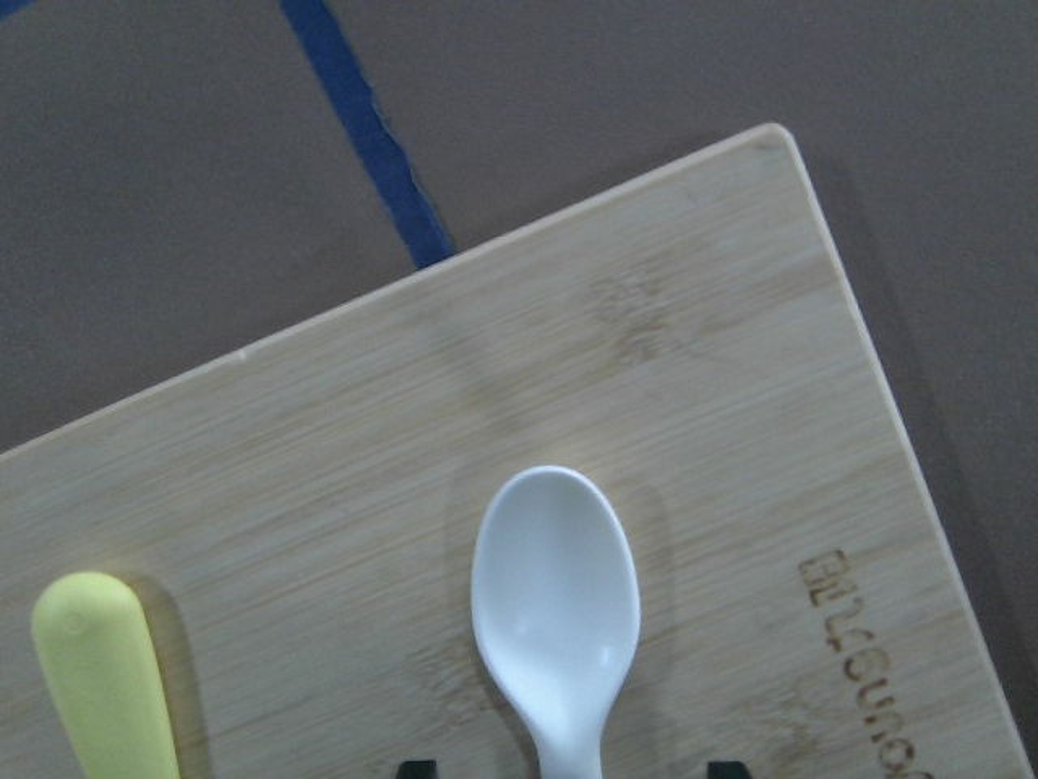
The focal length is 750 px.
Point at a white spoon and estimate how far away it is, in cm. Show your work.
Position in the image: (557, 612)
Edges: (474, 622), (639, 622)
Size in the image = 639 - 474 = 165 px
Physical size ≈ 3.4 cm
Distance from the camera = focal length × physical size / size in the image = 750 × 3.4 / 165 = 15.5 cm
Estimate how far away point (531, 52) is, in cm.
16.3
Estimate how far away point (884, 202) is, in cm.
16.4
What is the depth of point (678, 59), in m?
0.162
